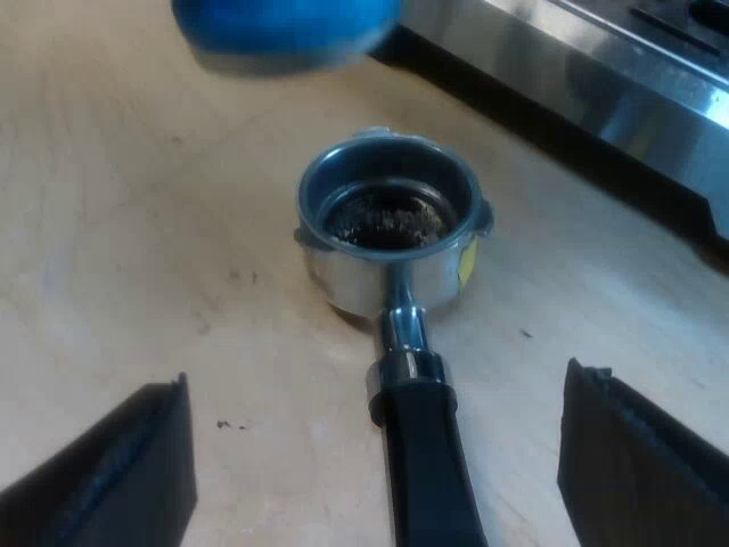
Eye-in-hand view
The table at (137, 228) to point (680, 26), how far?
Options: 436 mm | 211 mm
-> 211 mm
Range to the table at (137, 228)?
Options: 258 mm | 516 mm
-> 258 mm
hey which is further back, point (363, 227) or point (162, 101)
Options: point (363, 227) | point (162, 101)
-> point (162, 101)
